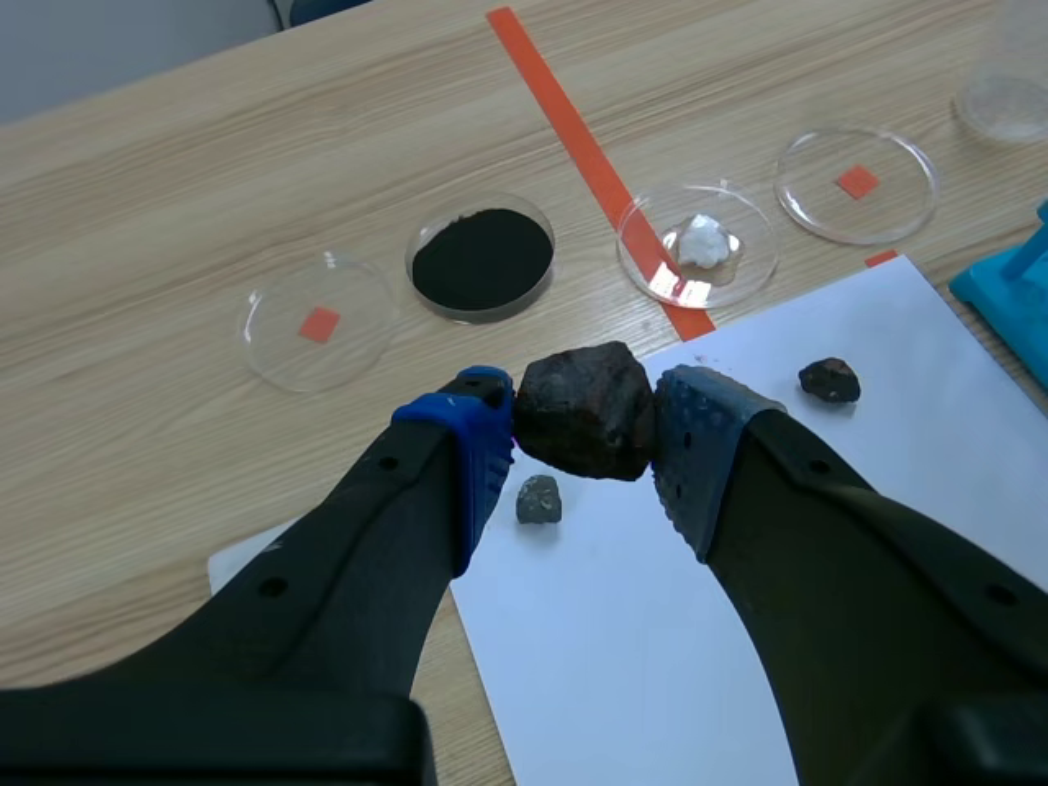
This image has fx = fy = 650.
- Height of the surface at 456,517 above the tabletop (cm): 18.1
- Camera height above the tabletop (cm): 30.2
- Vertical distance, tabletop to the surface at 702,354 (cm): 0.0
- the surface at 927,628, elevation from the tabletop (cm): 22.0
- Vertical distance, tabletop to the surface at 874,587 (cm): 21.2
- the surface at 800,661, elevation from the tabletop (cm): 19.0
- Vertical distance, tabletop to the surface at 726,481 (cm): 18.5
